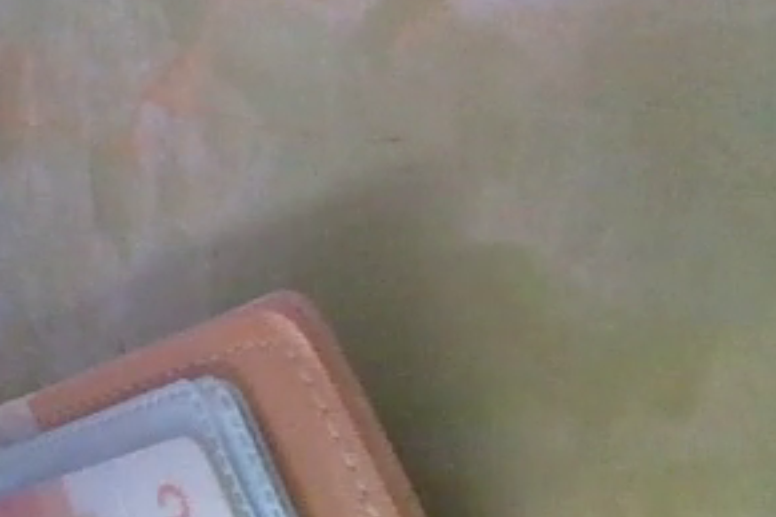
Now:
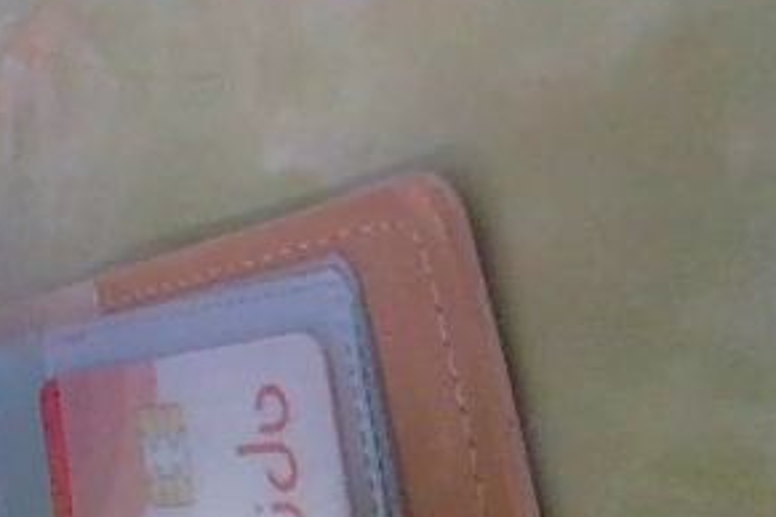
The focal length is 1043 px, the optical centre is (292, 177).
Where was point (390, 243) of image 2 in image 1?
moved
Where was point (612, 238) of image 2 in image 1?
out of view
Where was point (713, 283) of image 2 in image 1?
out of view
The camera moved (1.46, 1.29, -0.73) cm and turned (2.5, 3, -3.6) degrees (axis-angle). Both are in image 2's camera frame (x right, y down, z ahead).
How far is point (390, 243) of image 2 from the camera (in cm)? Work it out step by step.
In image 1: it moved, so can't triangulate
Estimated depth ≈ 9.7 cm
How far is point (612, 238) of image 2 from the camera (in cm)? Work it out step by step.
In image 1: out of view, so can't triangulate
Estimated depth ≈ 8.2 cm
